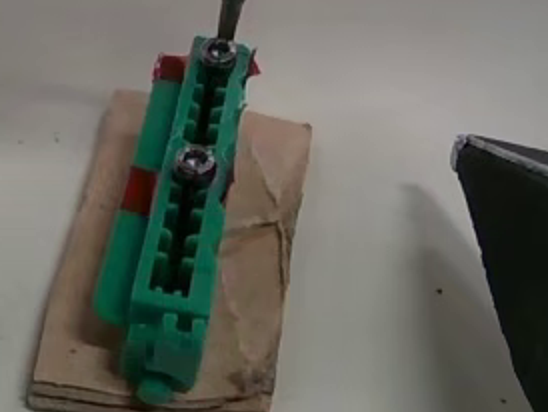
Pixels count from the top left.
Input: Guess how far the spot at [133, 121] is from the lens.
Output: ~11.2cm
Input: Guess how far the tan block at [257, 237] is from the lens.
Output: ~10.2cm
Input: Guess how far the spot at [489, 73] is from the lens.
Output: ~13.3cm
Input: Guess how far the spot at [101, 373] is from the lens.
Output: ~8.7cm
